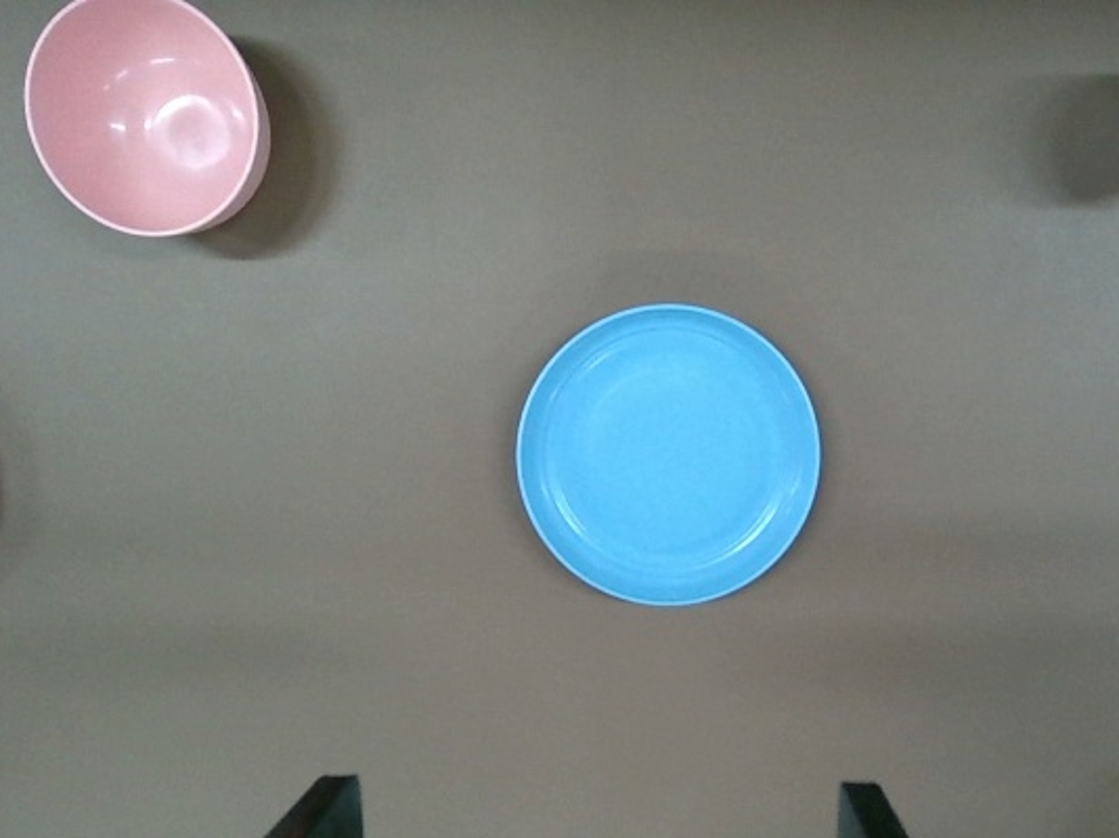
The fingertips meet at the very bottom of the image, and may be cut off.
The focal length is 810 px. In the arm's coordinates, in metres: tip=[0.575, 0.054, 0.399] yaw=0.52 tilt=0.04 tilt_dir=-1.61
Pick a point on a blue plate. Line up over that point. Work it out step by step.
Blue plate: at (671, 455)
Going straight down, the gripper lands at: (653, 504)
Offset right in the picture ≈ 0.012 m
Offset up in the picture ≈ 0.033 m
Picture right, in the arm's axes = (cos(yaw), sin(yaw)) = (cos(0.52), sin(0.52)) = (0.868, 0.497)
Picture up, in the arm's axes = (-sin(yaw), cos(yaw)) = (-0.497, 0.868)
Move = offset right × picture right + offset up × picture up = 0.012 × (0.868, 0.497) + 0.033 × (-0.497, 0.868) = (-0.006, 0.035) m
Goal = tip + move = (0.575, 0.054) + (-0.006, 0.035) = (0.569, 0.089) m
Length of the move = √((-0.006)² + 0.035²) = 0.036 m
Lined up before moving (within 0.02 m)? 0.036 ≥ 0.02, so no
